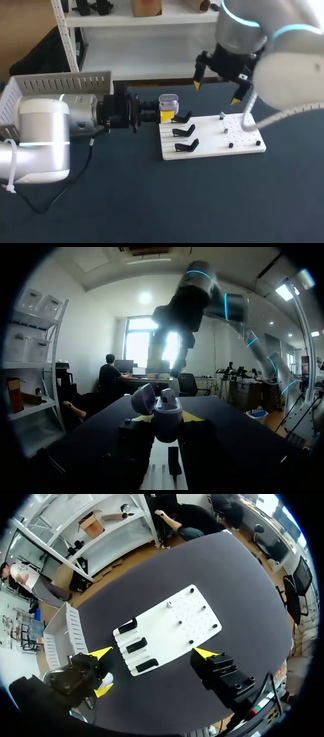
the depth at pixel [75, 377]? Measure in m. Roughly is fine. 1.5 m.
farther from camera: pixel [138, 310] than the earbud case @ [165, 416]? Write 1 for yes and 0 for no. 1
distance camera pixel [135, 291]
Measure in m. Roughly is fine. 1.8 m.
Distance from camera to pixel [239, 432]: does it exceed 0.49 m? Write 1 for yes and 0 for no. 0
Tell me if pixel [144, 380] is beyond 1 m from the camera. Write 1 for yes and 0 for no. 1
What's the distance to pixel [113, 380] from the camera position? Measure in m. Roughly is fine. 1.9 m.
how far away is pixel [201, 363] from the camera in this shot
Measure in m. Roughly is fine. 2.9 m.
